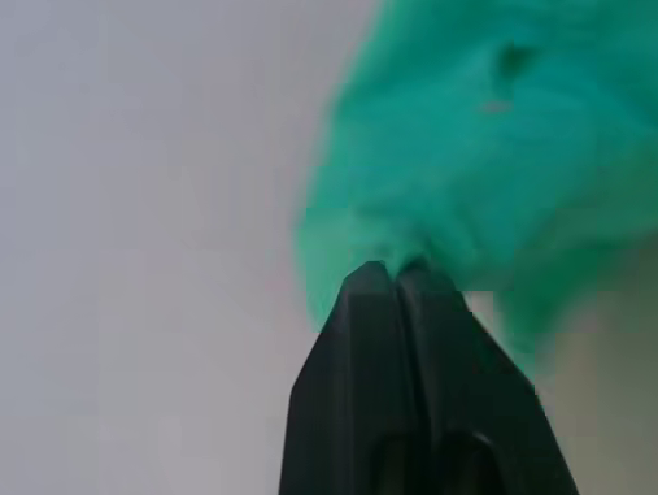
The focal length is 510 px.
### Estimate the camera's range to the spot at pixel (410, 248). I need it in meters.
About 0.090 m from the camera.

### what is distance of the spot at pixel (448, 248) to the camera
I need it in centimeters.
That's 9.6 cm.

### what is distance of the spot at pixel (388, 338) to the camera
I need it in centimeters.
Roughly 6.8 cm from the viewpoint.

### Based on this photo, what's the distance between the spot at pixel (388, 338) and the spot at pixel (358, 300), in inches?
That's roughly 0.3 in.

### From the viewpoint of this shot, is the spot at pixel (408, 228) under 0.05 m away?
Nope

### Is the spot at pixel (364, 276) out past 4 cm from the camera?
Yep

